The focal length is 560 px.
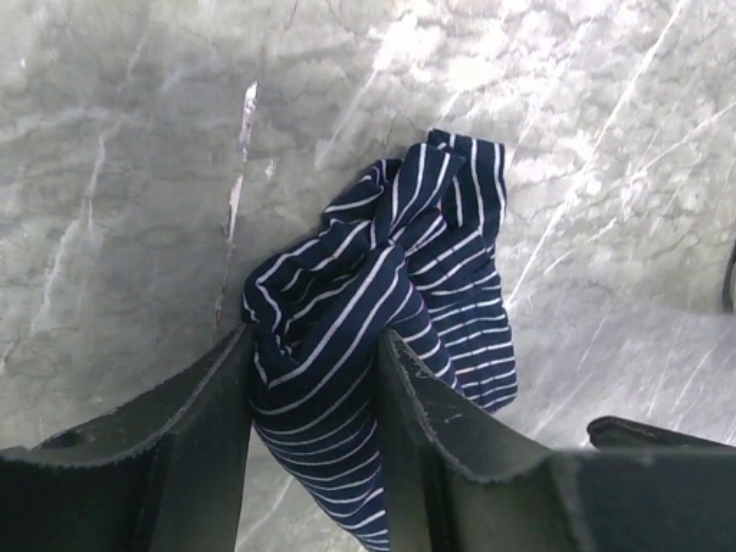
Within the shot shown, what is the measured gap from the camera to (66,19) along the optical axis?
4.15 inches

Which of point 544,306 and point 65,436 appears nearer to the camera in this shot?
point 65,436

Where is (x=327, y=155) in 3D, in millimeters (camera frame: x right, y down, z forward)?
(-11, -32, 151)

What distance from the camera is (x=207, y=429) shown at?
0.09 meters

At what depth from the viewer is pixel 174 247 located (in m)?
0.14

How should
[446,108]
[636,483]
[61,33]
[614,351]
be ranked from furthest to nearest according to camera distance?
[614,351] → [446,108] → [61,33] → [636,483]

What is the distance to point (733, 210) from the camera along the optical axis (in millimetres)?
316

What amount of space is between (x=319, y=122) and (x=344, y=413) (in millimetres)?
75

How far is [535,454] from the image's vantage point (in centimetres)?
7.2

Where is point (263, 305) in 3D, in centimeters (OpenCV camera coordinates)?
(-2.7, 0.8, 14.7)

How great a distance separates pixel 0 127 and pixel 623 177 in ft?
0.73

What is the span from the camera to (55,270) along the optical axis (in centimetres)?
12.0

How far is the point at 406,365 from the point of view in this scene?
11.4 centimetres

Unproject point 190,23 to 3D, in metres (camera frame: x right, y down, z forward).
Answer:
(-0.039, -0.055, 0.119)

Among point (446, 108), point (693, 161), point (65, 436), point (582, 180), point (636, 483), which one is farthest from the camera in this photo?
point (693, 161)

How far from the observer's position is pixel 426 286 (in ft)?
0.53

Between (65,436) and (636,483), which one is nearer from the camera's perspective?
(636,483)

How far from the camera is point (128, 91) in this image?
0.382 ft

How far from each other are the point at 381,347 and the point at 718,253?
10.78 inches

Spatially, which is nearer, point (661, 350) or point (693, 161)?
point (693, 161)

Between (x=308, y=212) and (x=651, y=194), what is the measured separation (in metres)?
0.18

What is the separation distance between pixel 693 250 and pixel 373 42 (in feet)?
0.77

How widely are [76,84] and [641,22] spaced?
0.20 meters
